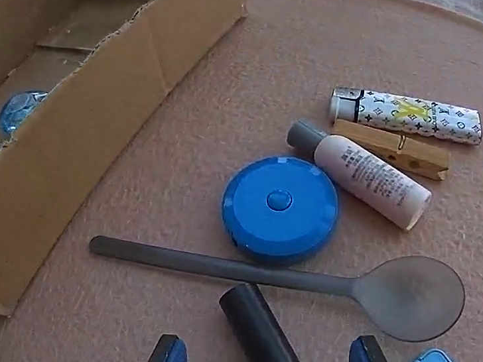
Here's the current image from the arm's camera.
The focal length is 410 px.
1. From the camera's view, which side of the blue round tape measure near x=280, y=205 faces away from the small white bottle near x=369, y=178, right or left, so a sideways reach there won't hit the small white bottle near x=369, y=178?
left
2. Is more or less of the small white bottle near x=369, y=178 found on the photo's right half than on its left half?
more
